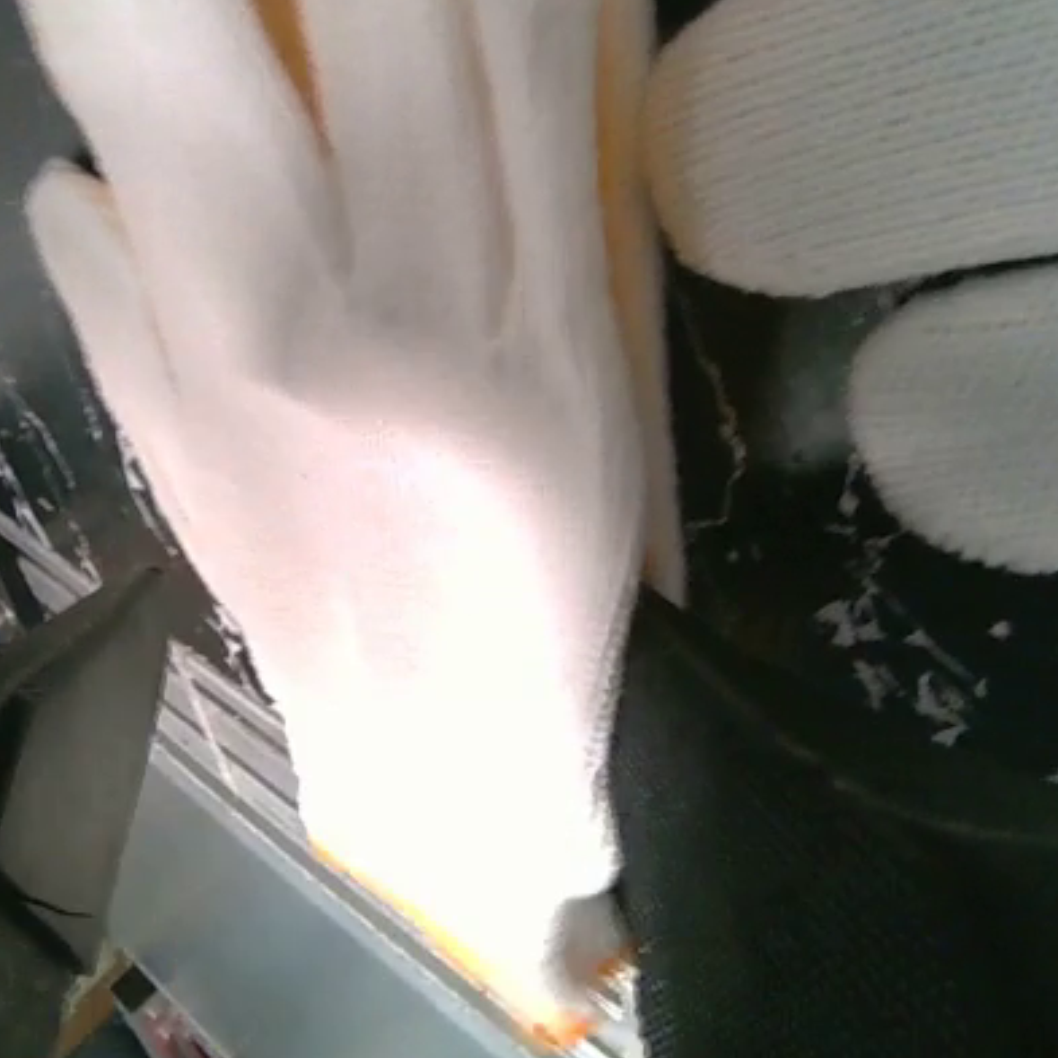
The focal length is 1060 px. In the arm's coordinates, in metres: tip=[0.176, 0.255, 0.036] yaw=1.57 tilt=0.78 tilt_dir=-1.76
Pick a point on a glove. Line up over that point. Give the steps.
Glove: at (989, 98)
Where the gripper would land: (420, 559)
Gap right in the image ≈ 0.048 m
Gap up in the image ≈ 0.081 m
Image right, in the arm's axes = (cos(yaw), sin(yaw)) = (cos(1.57), sin(1.57)) = (0.001, 1.000)
Image up, in the arm's axes = (-sin(yaw), cos(yaw)) = (-1.000, 0.001)
Move = gap right × image right + gap up × image up = 0.048 × (0.001, 1.000) + 0.081 × (-1.000, 0.001) = (-0.081, 0.048) m
Target = tip + move = (0.176, 0.255) + (-0.081, 0.048) = (0.095, 0.303) m
Length of the move = √((-0.081)² + 0.048²) = 0.094 m
Lined up before the move (within 0.02 m)? 0.094 ≥ 0.02, so no
